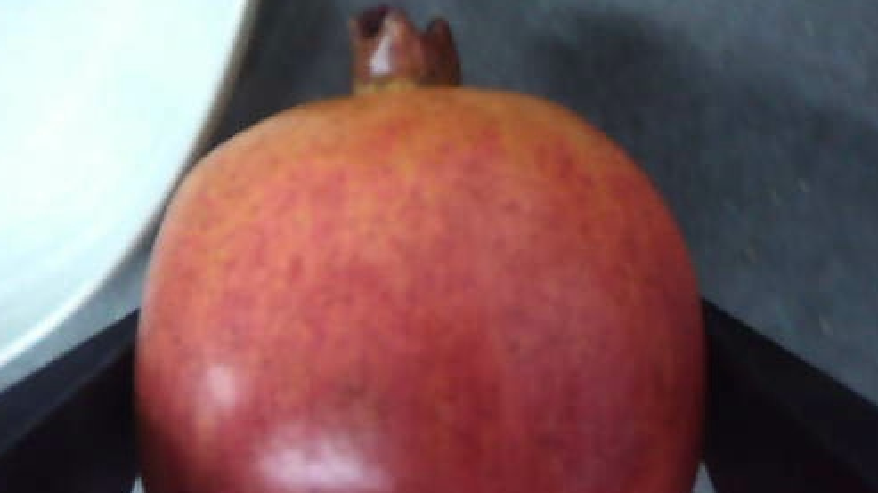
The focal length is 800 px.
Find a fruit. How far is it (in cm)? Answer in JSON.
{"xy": [419, 339], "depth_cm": 7.7}
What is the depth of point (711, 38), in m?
0.14
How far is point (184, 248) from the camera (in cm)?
9.1
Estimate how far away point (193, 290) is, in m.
0.09
